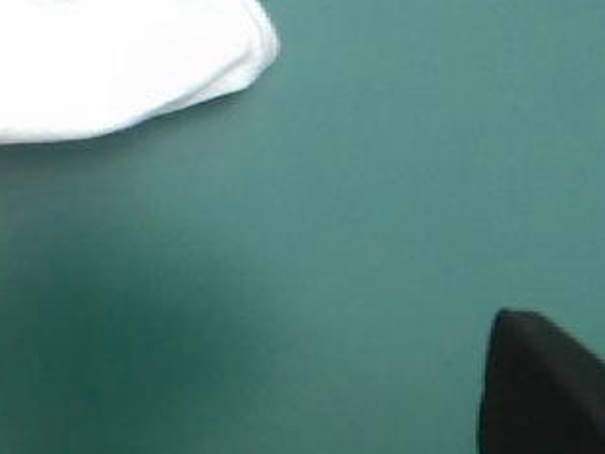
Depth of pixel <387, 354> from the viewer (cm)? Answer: 26
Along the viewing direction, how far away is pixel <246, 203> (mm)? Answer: 259
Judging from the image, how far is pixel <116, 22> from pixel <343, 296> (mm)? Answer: 95
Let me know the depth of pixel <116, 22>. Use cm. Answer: 23
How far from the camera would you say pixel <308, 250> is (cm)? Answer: 26
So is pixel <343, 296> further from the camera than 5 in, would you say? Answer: yes
